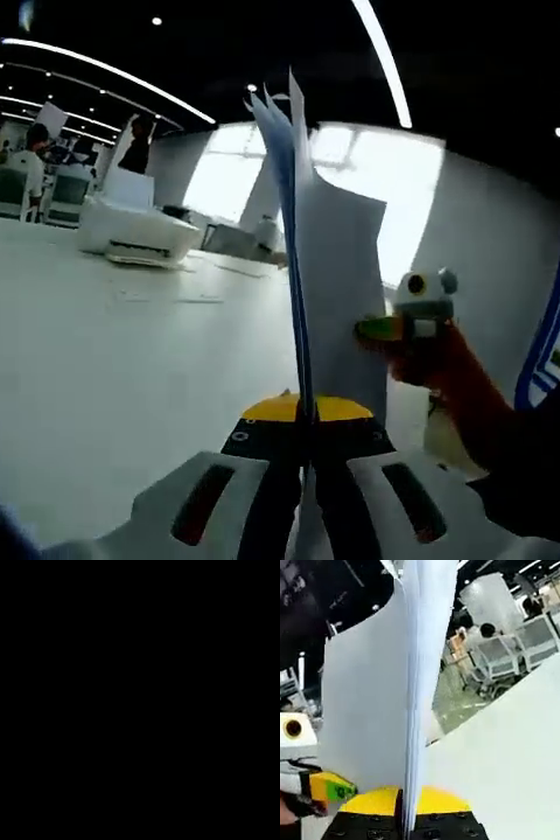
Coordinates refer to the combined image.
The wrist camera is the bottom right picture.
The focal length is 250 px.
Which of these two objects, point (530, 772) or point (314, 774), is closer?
point (314, 774)

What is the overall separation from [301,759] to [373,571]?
3854mm

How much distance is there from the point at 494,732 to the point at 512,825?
329mm

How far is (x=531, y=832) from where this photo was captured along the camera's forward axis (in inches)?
9.06

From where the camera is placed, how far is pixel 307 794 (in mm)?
217

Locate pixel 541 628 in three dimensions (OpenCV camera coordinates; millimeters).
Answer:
(1300, -721, 2303)

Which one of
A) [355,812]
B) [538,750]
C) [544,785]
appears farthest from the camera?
[538,750]

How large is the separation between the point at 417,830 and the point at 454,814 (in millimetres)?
17

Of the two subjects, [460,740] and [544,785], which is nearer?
[544,785]

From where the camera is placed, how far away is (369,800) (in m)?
0.092

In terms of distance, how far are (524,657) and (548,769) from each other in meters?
2.572

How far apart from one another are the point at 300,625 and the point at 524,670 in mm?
2672

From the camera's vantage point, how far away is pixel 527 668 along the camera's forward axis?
261.3 cm

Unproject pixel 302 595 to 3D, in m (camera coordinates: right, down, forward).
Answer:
(-0.398, -0.350, 0.717)

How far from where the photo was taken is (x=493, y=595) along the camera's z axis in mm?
5731

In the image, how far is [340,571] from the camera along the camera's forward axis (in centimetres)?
63.8

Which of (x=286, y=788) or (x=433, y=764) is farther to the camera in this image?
(x=433, y=764)

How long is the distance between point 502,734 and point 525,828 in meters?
0.318

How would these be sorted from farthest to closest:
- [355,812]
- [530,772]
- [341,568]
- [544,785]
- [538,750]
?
[341,568], [538,750], [530,772], [544,785], [355,812]

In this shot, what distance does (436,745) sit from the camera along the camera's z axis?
2.201ft

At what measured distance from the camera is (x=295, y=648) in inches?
33.49

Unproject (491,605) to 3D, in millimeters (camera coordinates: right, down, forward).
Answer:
(1853, -2371, 5766)

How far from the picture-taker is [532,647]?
2.494m
